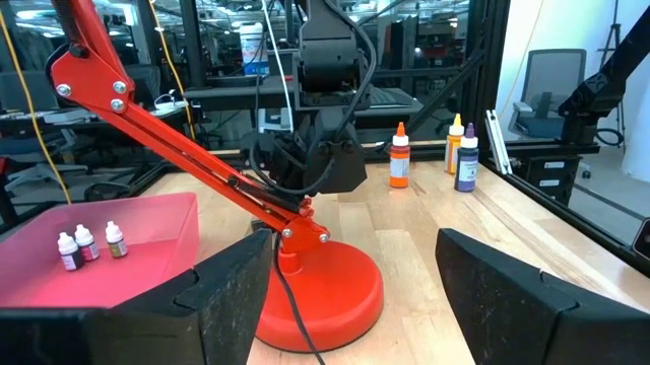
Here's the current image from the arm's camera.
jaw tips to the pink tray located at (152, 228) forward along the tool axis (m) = 0.32
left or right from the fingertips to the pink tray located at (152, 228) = left
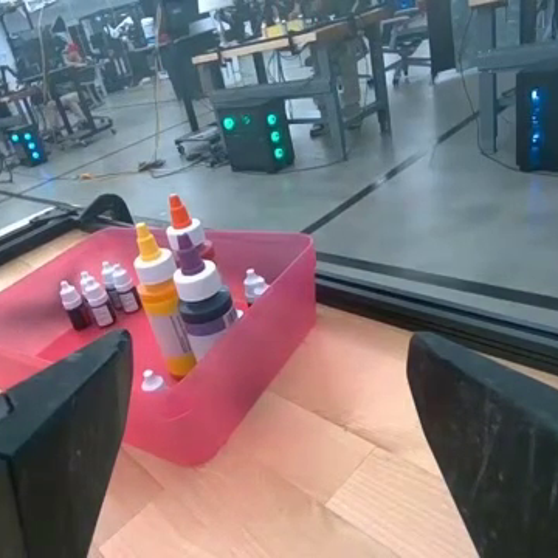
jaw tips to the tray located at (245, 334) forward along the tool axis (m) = 0.18
